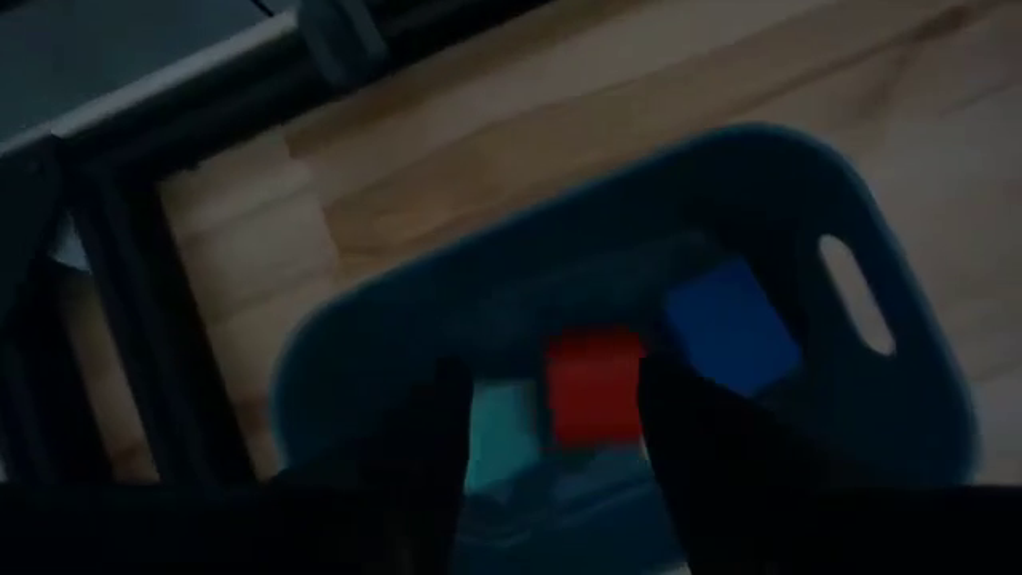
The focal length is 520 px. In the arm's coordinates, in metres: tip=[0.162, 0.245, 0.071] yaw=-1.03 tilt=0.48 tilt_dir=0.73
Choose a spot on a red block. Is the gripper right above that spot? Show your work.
Red block: at (594, 358)
Going straight down, the gripper lands at: (564, 376)
Error right in the picture: about 0.009 m
Error up in the picture: about 0.006 m
Picture right, in the arm's axes = (cos(yaw), sin(yaw)) = (cos(-1.03), sin(-1.03)) = (0.515, -0.857)
Picture up, in the arm's axes = (-sin(yaw), cos(yaw)) = (0.857, 0.515)
Move = error right * picture right + error up * picture up = 0.009 * (0.515, -0.857) + 0.006 * (0.857, 0.515) = (0.010, -0.005) m
Goal = tip + move = (0.162, 0.245) + (0.010, -0.005) = (0.172, 0.240) m
Distance to move = sqrt(0.010^2 + (-0.005)^2) = 0.011 m
Lined up (within 0.02 m)? 0.011 < 0.02, so yes
